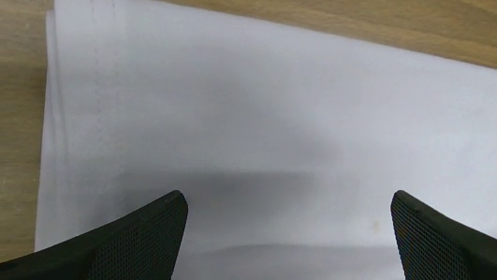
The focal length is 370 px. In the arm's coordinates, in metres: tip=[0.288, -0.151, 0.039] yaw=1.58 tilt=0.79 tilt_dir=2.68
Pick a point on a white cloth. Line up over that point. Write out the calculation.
White cloth: at (287, 131)
Where the gripper would land: (268, 186)
Error right in the image ≈ 0.009 m
Error up in the image ≈ 0.025 m
Image right, in the arm's axes = (cos(yaw), sin(yaw)) = (cos(1.58), sin(1.58)) = (-0.009, 1.000)
Image up, in the arm's axes = (-sin(yaw), cos(yaw)) = (-1.000, -0.009)
Move = error right × image right + error up × image up = 0.009 × (-0.009, 1.000) + 0.025 × (-1.000, -0.009) = (-0.025, 0.009) m
New position = tip + move = (0.288, -0.151) + (-0.025, 0.009) = (0.263, -0.142) m
Distance to move = √((-0.025)² + 0.009²) = 0.027 m
Already lined up (within 0.02 m)? 0.027 ≥ 0.02, so no
